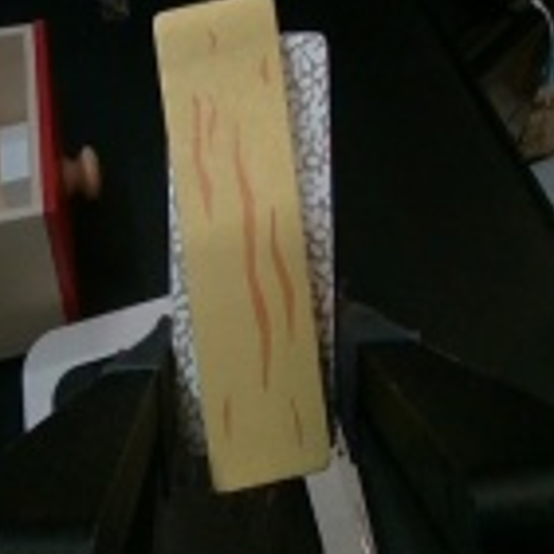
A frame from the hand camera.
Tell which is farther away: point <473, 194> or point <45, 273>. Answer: Point <473, 194>.
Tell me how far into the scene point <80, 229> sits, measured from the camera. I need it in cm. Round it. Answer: 39 centimetres.
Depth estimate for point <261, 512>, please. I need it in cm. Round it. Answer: 29 centimetres.
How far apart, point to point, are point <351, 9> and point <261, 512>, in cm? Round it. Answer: 33 centimetres.
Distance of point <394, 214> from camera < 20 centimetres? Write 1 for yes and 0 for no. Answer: 0
